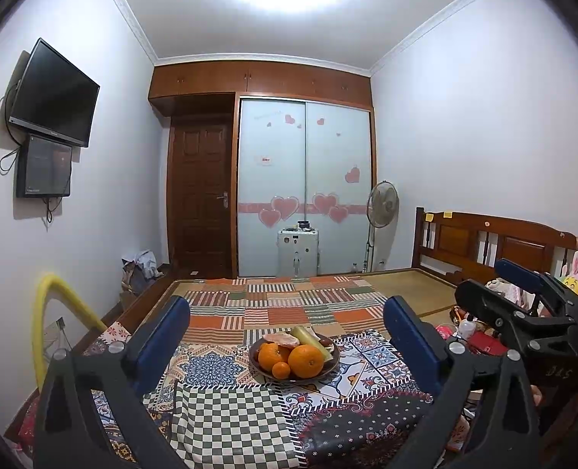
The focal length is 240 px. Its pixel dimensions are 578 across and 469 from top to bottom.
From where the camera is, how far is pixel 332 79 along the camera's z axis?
88.36 inches

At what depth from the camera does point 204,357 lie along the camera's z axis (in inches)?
18.23

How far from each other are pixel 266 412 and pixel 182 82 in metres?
2.780

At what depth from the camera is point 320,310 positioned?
3.690 ft

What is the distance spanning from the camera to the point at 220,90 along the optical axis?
2.058 meters

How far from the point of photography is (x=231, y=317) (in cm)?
103.2

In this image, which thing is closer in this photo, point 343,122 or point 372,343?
point 372,343

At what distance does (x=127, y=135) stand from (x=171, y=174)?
1.032m

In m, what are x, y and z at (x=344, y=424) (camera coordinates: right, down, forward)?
(0.089, 0.302, 0.276)

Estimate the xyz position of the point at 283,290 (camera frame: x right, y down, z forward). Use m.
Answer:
(-0.034, 0.338, 1.385)

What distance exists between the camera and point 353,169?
2445mm

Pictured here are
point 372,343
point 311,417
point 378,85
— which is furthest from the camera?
point 378,85

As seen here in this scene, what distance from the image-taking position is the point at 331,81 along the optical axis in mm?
2247

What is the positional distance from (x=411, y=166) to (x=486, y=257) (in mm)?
1068

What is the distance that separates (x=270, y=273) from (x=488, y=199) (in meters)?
2.076

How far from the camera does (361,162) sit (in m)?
2.450

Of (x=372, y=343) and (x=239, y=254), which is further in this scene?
(x=239, y=254)
